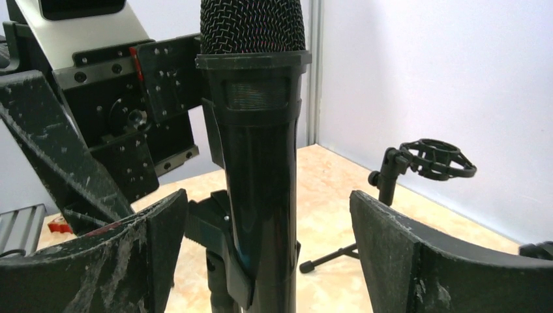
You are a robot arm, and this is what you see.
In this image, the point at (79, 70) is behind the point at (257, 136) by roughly 1.3in.
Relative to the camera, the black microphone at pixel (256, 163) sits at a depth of 5.0in.
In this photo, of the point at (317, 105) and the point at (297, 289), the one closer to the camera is the point at (297, 289).
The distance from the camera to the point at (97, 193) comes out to 5.4in.
